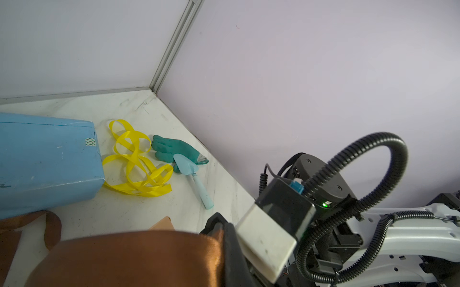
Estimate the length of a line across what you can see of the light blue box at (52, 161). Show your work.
Physical span ≈ 14.5 cm
Opposite edges: (52, 117), (52, 207)
Span in pixels = 207 - 117 = 90 px
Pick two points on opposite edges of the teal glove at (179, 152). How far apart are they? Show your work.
Physical span ≈ 19.2 cm
Opposite edges: (151, 146), (205, 158)
Span in pixels = sqrt((205 - 151)^2 + (158 - 146)^2) = 55 px
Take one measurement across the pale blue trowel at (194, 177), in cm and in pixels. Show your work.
Physical span ≈ 19.3 cm
Opposite edges: (178, 153), (213, 204)
Span in pixels = sqrt((213 - 178)^2 + (204 - 153)^2) = 62 px
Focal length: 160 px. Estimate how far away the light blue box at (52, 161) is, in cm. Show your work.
Distance from the camera = focal length * physical span / span in pixels = 160 * 14.5 / 90 = 25.8 cm
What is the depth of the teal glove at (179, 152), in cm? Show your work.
Distance from the camera = focal length * physical span / span in pixels = 160 * 19.2 / 55 = 55.9 cm
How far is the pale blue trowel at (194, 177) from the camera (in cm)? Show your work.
Distance from the camera = focal length * physical span / span in pixels = 160 * 19.3 / 62 = 49.8 cm
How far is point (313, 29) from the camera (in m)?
0.483
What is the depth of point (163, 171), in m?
0.463
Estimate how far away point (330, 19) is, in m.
0.462
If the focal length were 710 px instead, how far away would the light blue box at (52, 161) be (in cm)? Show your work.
Distance from the camera = focal length * physical span / span in pixels = 710 * 14.5 / 90 = 114.4 cm
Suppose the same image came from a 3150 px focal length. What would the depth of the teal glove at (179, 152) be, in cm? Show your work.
Distance from the camera = focal length * physical span / span in pixels = 3150 * 19.2 / 55 = 1099.6 cm
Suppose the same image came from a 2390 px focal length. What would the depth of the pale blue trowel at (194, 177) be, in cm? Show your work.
Distance from the camera = focal length * physical span / span in pixels = 2390 * 19.3 / 62 = 744.0 cm
